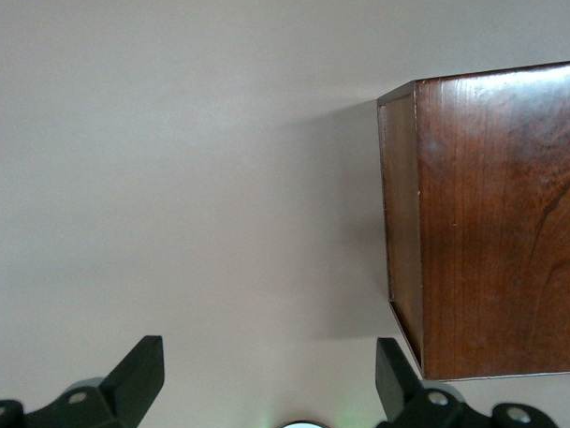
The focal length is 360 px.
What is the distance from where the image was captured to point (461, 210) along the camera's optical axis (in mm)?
379

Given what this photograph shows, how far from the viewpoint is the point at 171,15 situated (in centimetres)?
56.2

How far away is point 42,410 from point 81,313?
67.7 cm

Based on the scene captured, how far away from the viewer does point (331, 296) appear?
640 millimetres

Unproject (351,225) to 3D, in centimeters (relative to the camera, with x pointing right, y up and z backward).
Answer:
(11.2, -1.9, -61.0)

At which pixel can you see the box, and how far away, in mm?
(495,216), 377 mm

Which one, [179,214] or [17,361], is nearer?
[179,214]

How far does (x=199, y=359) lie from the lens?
0.690m

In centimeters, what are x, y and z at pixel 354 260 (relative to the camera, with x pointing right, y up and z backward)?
(12.0, -8.1, -62.2)

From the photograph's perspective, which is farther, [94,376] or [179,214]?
[94,376]

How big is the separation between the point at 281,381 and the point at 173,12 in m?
0.663

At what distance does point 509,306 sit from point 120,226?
1.974 feet

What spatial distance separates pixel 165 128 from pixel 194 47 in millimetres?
136

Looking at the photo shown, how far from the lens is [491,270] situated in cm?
39.0

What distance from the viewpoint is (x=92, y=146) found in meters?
0.617

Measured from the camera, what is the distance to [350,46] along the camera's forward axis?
55.1cm

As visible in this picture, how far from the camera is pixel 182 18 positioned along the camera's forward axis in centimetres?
56.2
